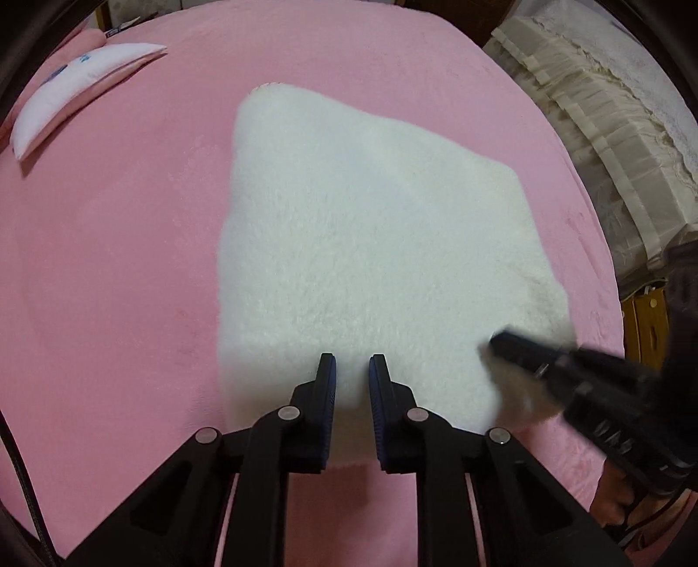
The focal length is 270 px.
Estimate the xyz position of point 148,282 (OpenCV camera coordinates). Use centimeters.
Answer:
(-15.9, -1.2, 17.4)

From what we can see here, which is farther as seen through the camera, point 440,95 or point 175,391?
point 440,95

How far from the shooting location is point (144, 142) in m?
0.210

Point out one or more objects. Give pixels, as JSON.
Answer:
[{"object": "folded white fleece", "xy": [371, 261]}]

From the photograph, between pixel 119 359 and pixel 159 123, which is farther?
pixel 159 123

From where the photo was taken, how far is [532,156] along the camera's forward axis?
32.5cm

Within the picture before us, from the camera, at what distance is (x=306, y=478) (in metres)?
0.159

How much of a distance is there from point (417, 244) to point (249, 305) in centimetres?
13.5

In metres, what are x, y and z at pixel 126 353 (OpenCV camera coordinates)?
(-0.172, 0.044, 0.155)

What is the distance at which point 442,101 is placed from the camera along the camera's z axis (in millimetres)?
314

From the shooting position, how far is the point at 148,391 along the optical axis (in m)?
0.150

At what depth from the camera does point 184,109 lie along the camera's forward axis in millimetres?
234

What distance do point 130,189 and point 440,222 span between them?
30.5 cm

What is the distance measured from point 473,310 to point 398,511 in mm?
176

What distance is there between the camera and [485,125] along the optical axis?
1.044ft

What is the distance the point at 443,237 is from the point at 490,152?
0.688 ft

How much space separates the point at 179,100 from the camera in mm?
237

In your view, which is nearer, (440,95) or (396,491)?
(396,491)
